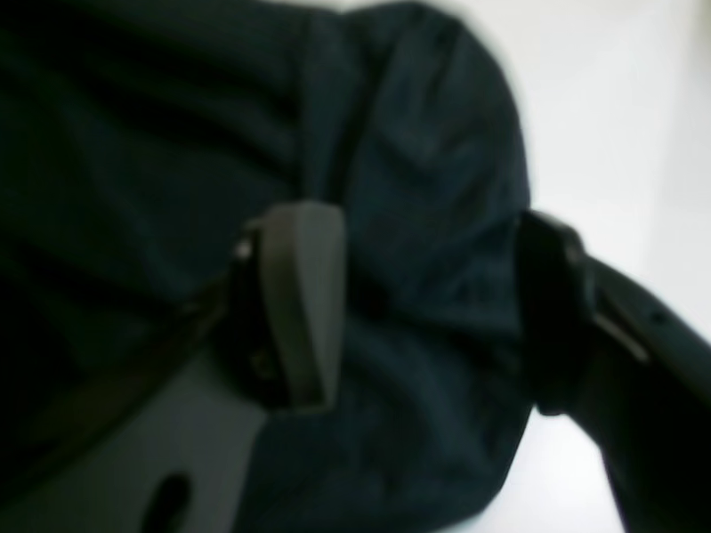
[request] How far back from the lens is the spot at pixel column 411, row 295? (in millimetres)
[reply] about 221mm
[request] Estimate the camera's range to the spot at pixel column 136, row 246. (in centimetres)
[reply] about 23.2cm
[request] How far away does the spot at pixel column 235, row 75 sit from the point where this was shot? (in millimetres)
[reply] about 263mm
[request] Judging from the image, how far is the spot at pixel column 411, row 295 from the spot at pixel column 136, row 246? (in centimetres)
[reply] about 12.3cm
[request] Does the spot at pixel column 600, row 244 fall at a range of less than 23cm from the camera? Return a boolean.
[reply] false
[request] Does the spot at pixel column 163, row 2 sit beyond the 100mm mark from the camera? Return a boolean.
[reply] true
